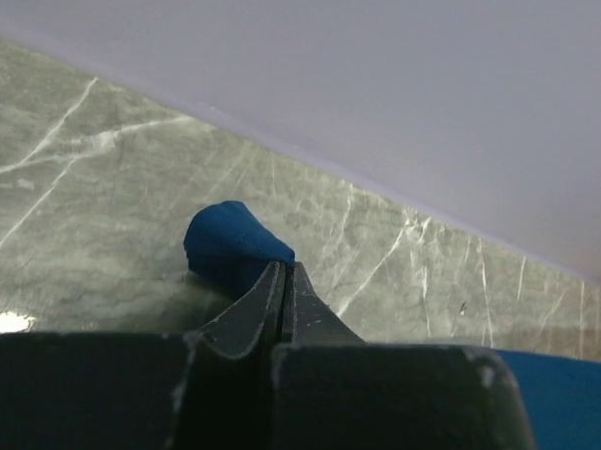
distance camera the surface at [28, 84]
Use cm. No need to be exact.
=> 25
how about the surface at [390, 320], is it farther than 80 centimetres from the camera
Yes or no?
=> no
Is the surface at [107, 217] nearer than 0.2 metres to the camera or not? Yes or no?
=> no
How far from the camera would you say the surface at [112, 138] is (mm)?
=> 265
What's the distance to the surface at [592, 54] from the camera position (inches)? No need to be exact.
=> 8
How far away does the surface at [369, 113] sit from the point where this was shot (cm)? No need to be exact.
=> 29
